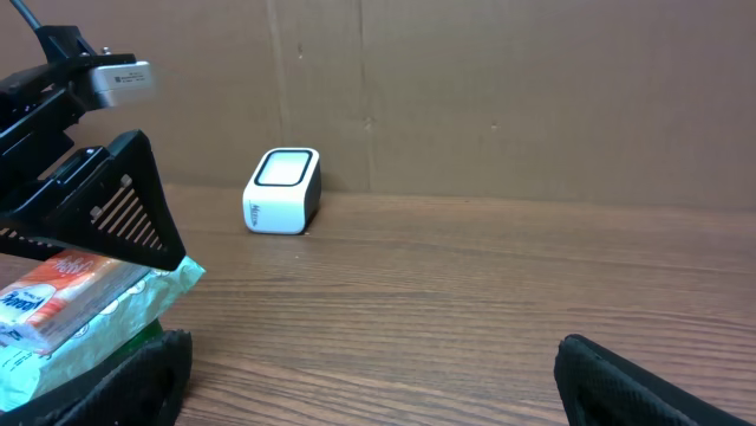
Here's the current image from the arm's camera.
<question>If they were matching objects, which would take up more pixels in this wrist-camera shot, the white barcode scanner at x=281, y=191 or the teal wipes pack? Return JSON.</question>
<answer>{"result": "the teal wipes pack"}</answer>
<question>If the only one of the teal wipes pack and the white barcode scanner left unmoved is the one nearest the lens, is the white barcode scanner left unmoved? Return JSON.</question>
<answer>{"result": "no"}</answer>
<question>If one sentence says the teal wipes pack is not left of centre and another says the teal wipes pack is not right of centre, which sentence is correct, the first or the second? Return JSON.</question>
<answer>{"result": "the second"}</answer>
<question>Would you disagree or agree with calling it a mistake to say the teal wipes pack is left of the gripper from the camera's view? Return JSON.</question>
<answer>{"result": "disagree"}</answer>
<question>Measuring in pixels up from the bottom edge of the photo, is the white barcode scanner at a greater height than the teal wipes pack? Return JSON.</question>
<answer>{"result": "yes"}</answer>
